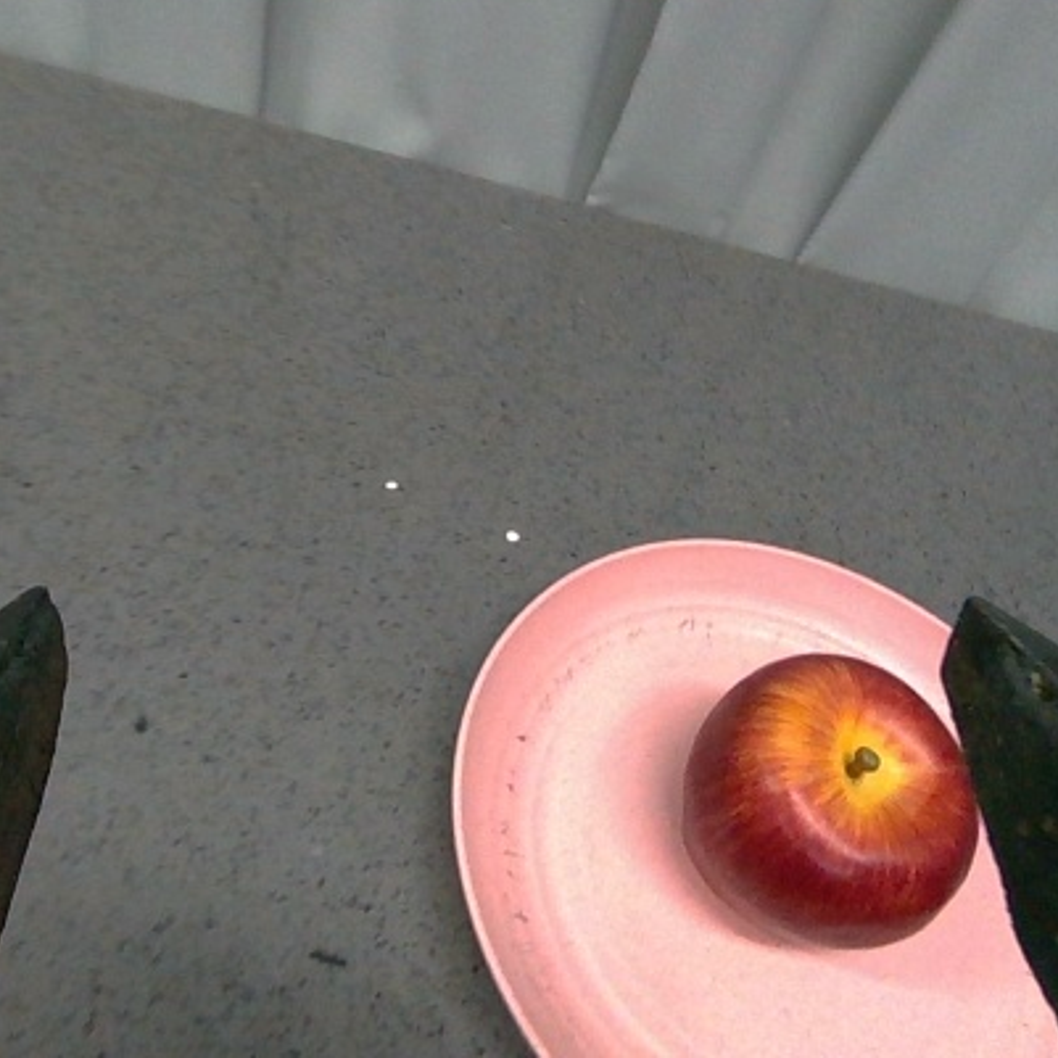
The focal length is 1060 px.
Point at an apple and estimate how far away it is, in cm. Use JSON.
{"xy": [829, 813], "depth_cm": 28.0}
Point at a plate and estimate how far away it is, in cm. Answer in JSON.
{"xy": [618, 953], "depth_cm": 30.9}
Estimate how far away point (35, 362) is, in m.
0.455
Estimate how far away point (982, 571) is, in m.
0.459
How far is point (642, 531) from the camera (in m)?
0.440
